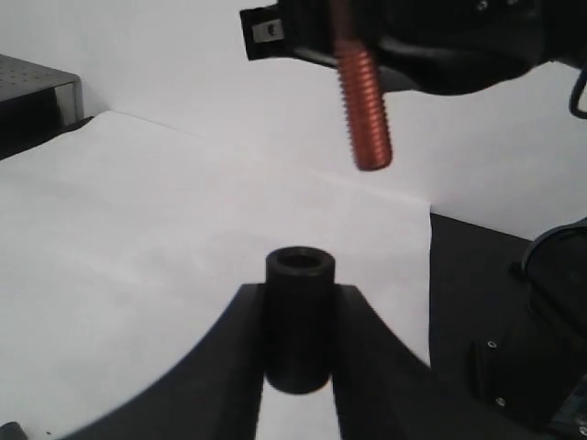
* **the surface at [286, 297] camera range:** 10 cm
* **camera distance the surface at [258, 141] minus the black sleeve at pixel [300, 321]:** 61 cm
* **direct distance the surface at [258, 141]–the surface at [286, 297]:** 62 cm
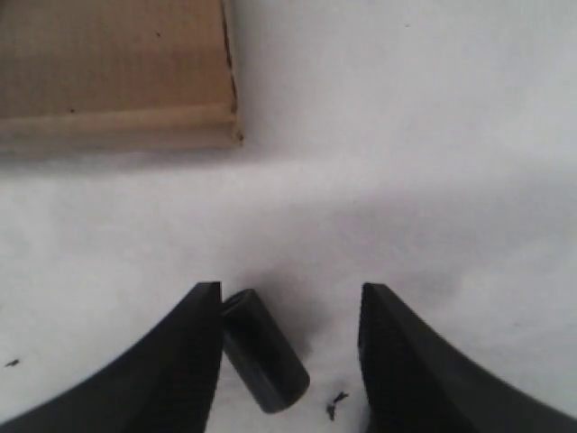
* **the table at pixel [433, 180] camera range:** 16 cm
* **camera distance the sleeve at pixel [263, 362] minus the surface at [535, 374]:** -3 cm
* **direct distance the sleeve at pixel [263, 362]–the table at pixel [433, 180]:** 8 cm
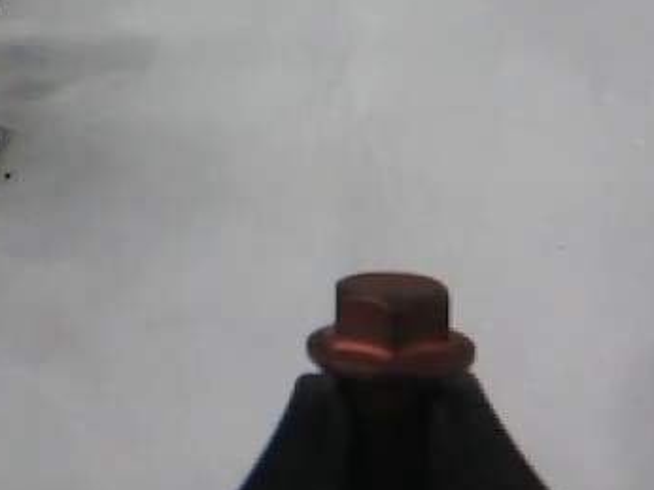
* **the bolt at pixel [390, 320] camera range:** 10 cm
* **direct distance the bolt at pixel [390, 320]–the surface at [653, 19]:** 42 cm
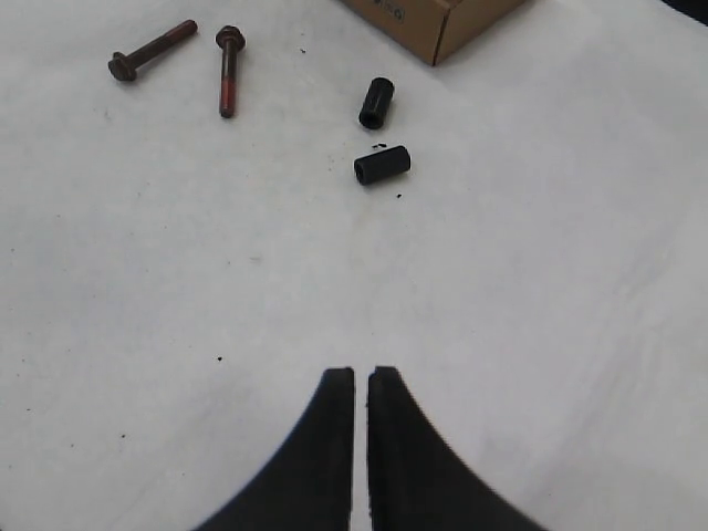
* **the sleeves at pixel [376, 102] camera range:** 37 cm
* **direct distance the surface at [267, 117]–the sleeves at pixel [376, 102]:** 8 cm
